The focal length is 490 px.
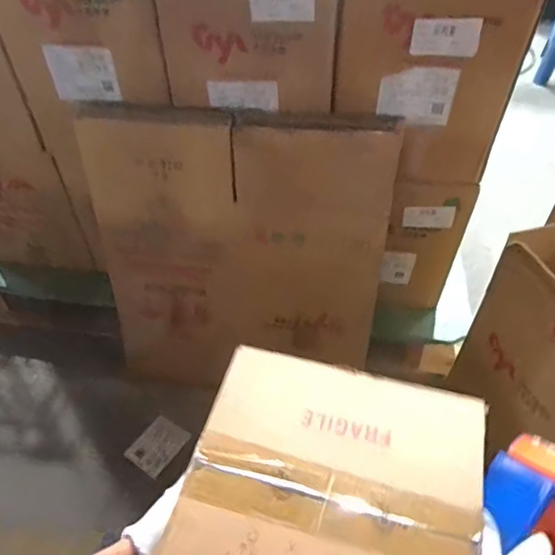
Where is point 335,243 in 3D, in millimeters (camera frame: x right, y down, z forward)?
(92, -53, 775)

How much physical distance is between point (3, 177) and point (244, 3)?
0.571 metres

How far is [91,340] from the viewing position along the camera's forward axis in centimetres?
101.3

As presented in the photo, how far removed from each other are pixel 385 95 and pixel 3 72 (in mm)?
573

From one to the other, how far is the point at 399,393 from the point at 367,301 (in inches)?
15.45

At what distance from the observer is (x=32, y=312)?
3.499 ft

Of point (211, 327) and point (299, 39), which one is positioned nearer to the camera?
point (299, 39)

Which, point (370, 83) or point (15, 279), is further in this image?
point (15, 279)

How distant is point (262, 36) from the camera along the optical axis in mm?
632

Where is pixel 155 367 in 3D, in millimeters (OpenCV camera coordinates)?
(-232, 172, 926)

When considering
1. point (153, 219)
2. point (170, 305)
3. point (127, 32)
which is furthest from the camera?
point (170, 305)

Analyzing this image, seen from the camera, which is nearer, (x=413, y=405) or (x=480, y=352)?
(x=413, y=405)

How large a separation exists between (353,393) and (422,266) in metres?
0.499

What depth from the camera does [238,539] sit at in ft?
1.187

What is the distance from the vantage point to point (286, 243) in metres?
0.783

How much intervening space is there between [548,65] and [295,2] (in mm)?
1699

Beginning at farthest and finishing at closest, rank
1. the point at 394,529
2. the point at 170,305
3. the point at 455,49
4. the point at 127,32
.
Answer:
the point at 170,305 > the point at 127,32 > the point at 455,49 > the point at 394,529

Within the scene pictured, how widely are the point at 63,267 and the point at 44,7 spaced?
53.8 cm

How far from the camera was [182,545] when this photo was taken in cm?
35.9

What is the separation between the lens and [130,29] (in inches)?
26.49

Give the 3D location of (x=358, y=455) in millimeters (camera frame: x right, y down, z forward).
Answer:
(68, 150, 410)

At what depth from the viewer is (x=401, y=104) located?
66.9cm

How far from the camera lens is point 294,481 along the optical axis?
0.390 meters
